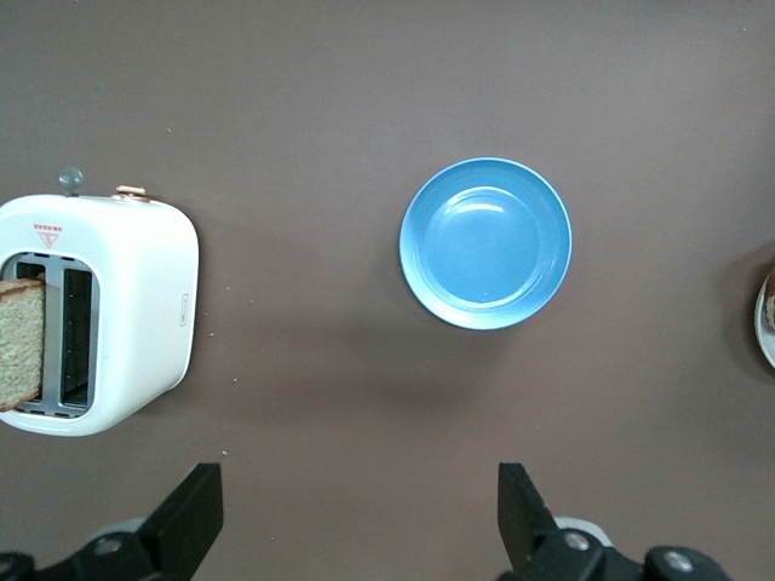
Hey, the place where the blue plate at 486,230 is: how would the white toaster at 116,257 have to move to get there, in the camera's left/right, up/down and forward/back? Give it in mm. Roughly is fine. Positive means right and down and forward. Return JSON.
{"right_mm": 354, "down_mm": -43, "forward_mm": 145}

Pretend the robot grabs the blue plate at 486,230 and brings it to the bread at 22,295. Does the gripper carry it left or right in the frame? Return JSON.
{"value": "left"}

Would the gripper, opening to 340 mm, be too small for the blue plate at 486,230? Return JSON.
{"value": false}

